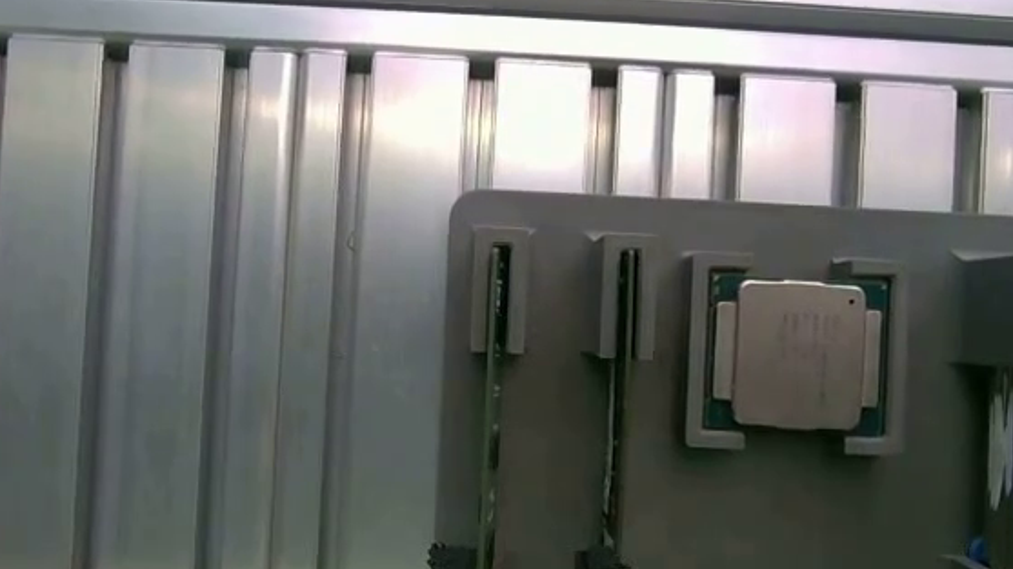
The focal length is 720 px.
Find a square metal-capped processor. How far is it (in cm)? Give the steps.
Location: (802, 329)
Endpoints: (796, 430), (802, 283)
Span in the image = √((802 - 796)² + (430 - 283)²) = 147 px
True span ≈ 4.3 cm
Depth = focal length × true span / span in the image = 720 × 4.3 / 147 = 21.1 cm
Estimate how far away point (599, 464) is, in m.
0.220
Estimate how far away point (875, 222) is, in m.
0.224
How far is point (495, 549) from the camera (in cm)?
21.8
